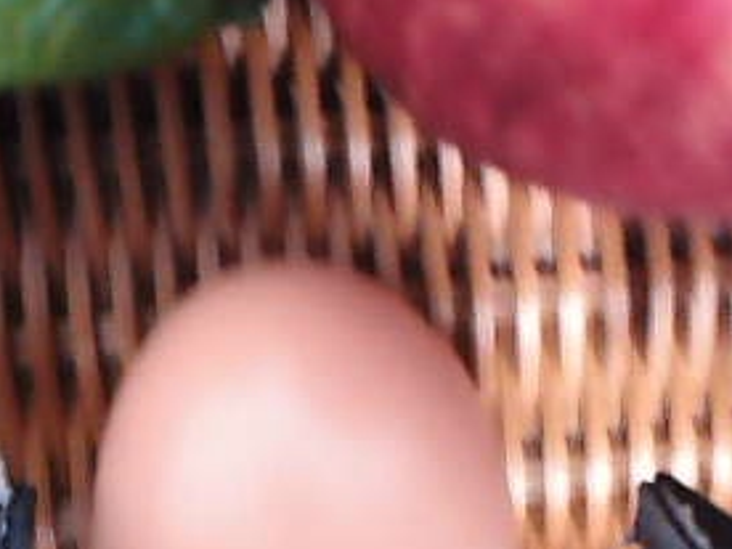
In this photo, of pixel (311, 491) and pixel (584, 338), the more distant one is pixel (584, 338).
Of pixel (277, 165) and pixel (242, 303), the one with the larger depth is pixel (277, 165).
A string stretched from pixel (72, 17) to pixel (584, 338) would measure 75 mm.
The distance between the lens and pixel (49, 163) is 138 mm.
